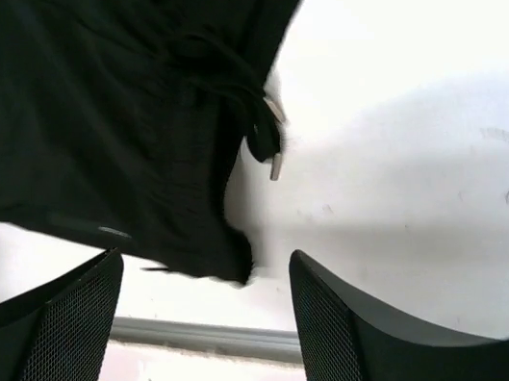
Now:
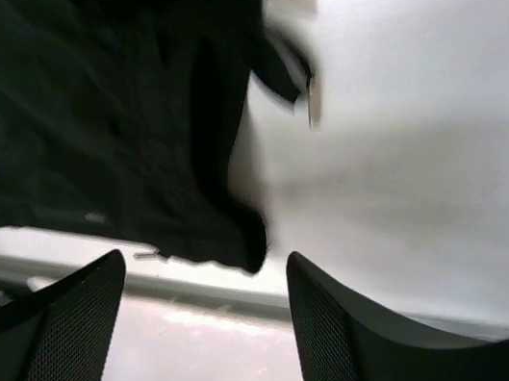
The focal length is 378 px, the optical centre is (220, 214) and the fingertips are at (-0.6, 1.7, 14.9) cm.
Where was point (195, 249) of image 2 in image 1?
[196, 265]
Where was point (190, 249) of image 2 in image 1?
[191, 265]
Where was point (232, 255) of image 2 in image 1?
[226, 270]
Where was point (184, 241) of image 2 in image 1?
[186, 258]
